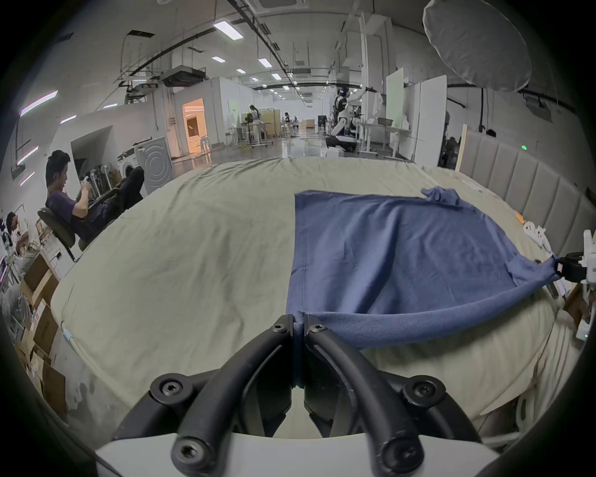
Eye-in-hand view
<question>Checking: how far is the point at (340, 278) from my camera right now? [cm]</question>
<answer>Roughly 24.8 cm from the viewpoint.</answer>
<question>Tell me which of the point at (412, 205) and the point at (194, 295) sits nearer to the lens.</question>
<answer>The point at (194, 295) sits closer.</answer>
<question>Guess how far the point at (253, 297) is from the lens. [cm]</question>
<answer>Approximately 23.5 cm.</answer>
